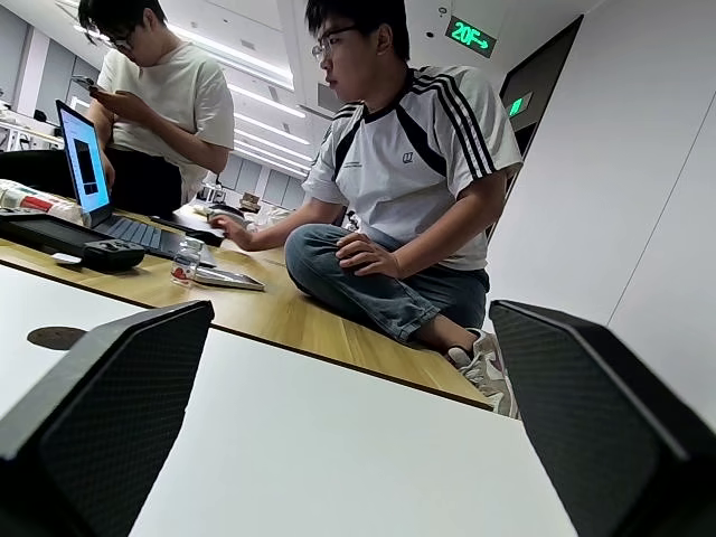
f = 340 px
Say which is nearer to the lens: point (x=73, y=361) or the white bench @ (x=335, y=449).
point (x=73, y=361)
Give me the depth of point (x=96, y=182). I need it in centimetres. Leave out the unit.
80.6
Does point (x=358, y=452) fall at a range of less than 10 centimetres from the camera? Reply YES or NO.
NO
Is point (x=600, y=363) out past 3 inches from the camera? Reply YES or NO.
NO
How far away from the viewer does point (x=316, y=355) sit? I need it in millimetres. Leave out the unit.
481
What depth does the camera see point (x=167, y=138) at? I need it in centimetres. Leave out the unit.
117.3
